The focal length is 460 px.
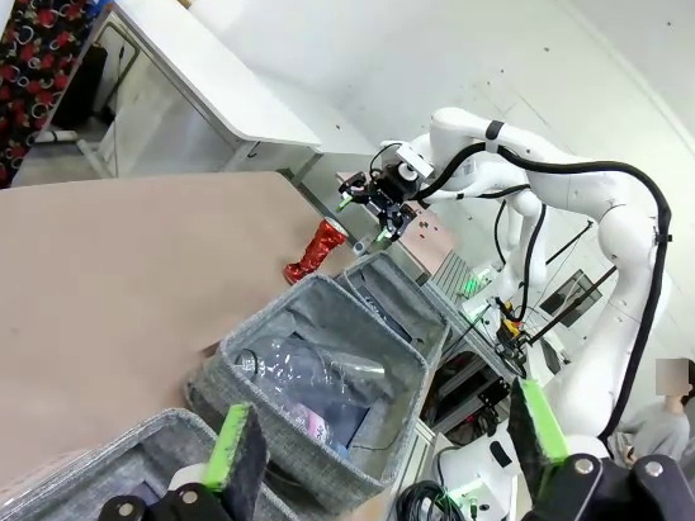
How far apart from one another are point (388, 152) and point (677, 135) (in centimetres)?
297.1

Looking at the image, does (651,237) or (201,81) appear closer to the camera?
(651,237)

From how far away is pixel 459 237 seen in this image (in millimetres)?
3092

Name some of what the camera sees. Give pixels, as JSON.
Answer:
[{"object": "black cable", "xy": [599, 166]}]

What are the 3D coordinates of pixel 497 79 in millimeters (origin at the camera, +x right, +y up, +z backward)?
(1063, 1313, -3010)

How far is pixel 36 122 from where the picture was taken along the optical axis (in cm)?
119.0

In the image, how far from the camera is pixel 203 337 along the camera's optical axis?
21.17 inches

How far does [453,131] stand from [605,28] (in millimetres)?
2711

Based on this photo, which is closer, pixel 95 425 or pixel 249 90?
pixel 95 425

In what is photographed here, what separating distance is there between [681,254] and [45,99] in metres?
3.83

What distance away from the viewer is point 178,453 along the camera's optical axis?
1.144 feet

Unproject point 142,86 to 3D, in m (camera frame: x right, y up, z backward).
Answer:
(-0.952, 0.812, -1.892)

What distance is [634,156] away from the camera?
2797 mm

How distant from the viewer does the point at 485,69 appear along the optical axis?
9.913 feet

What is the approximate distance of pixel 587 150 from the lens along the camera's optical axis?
9.555 feet

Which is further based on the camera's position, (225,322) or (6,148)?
(6,148)

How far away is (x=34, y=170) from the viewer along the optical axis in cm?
165.8

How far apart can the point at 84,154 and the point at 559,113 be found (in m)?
3.00
